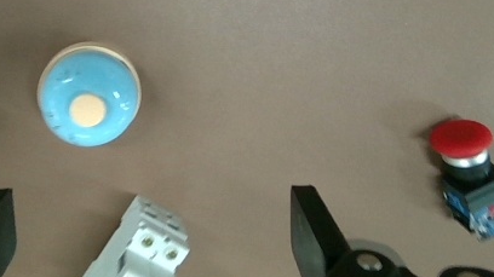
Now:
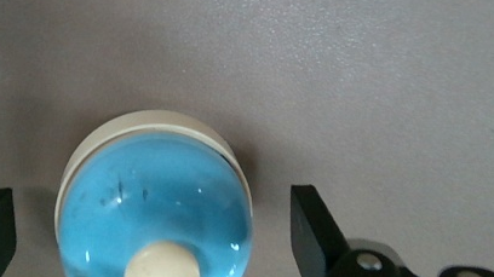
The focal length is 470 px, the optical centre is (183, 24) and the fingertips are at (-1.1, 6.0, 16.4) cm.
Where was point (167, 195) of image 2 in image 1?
[91, 76]
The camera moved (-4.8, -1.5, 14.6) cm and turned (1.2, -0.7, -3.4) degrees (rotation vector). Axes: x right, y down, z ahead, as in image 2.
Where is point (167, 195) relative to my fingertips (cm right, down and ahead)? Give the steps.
Match in image 1: (91, 76)
Lens distortion: small
Without the rotation = (91, 76) rotated by (-1.2, 0.7, 3.4) degrees = (94, 80)
Parallax in y = 80 − 195 = -115 px
Pixels from centre = 80 − 24 = 56 px
Depth = (focal length × move down − pixels from centre × move ahead) ÷ parallax = (470 × (-1.5) − 56 × 14.6) ÷ (-115) = (-705 − 817.6) ÷ (-115) = -1522.6 ÷ (-115) = 13.2 cm
Right of the camera = (x − centre x) × depth ÷ focal length = (167 − 183) × 13.2 ÷ 470 = -0.4 cm
Down from the camera = (y − centre y) × depth ÷ focal length = (195 − 24) × 13.2 ÷ 470 = 4.8 cm
From the fingertips = (right, down, depth) − fingertips = (-0.4, 4.8, 13.2) − (-1.1, 6.0, 16.4) = (0.7, -1.2, -3.2) cm
Would the fingertips close on that exact spot? maybe
